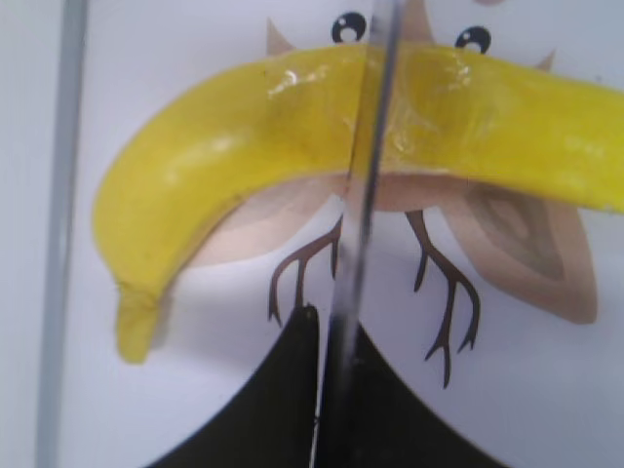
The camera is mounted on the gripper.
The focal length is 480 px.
How distant is the banana seen at 293,128 from the spot at 550,372? No need to be exact.
=> 11 centimeters
So which is further, the banana seen at 293,128 or the spot at 242,253?
=> The spot at 242,253
What's the distance from my viewpoint to the spot at 423,88? No need to be exact.
=> 12 centimeters
Camera-to-spot at 414,199 range? No need to be exact.
=> 15 centimeters
Camera-to-spot at 550,372 range? No need to be exact.
=> 16 centimeters
